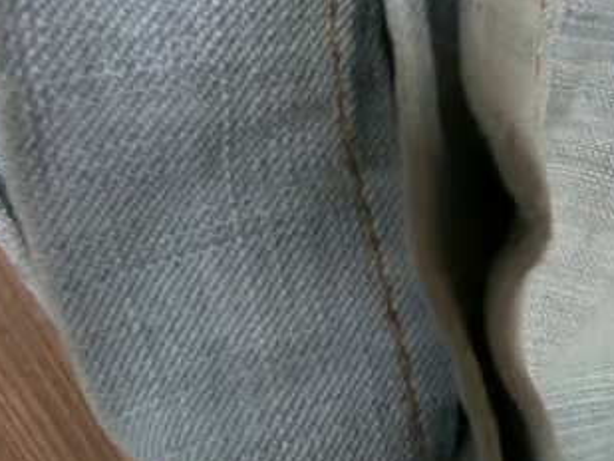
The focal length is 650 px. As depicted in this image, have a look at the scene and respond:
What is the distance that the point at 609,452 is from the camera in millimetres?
215

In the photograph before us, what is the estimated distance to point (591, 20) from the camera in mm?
178

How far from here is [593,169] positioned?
187 millimetres

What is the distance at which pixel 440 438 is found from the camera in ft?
0.289

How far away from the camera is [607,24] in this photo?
180 millimetres

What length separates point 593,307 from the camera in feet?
0.654

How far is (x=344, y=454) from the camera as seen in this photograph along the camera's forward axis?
3.42 inches
